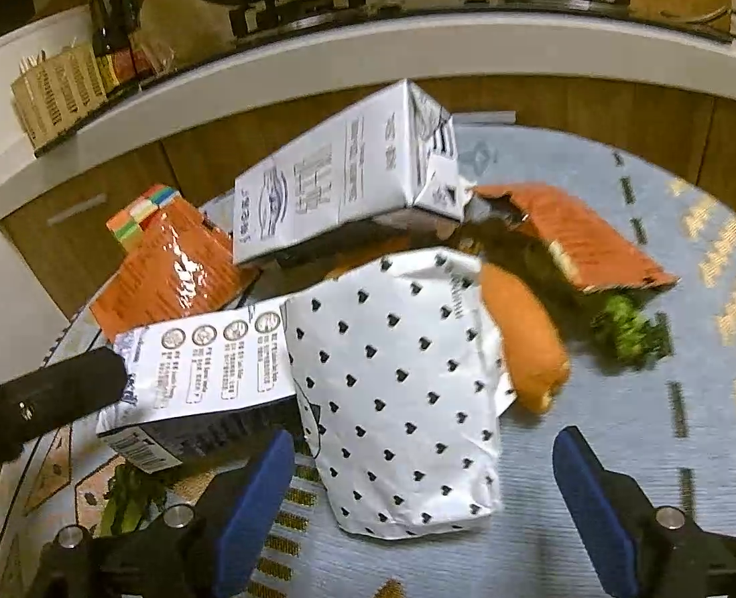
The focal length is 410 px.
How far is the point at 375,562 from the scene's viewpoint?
0.123 m

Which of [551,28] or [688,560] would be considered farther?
[551,28]

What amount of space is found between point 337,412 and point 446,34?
1.025 feet

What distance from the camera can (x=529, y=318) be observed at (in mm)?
142

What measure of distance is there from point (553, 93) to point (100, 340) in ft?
1.398

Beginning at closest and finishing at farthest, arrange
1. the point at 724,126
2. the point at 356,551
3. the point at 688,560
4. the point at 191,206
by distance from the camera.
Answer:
1. the point at 688,560
2. the point at 356,551
3. the point at 191,206
4. the point at 724,126

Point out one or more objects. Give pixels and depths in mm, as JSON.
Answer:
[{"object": "tabletop", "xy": [730, 432], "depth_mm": 111}, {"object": "spotted bag", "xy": [402, 392], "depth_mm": 113}]

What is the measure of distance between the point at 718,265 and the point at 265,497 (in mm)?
244

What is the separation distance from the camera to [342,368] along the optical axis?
118 mm

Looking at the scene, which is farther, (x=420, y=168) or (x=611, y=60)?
(x=611, y=60)

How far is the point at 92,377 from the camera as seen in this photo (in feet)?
0.349

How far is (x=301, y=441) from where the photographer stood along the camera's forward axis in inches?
6.51

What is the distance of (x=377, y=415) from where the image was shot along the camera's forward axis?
0.377 feet

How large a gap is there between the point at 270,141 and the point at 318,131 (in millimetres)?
232

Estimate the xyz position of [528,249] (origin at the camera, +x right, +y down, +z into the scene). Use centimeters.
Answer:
(7.5, -2.5, 18.5)

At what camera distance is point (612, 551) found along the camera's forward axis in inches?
2.44

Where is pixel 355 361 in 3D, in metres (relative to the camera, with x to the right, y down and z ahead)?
(-0.004, 0.017, 0.116)

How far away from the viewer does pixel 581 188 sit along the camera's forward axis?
24.1cm
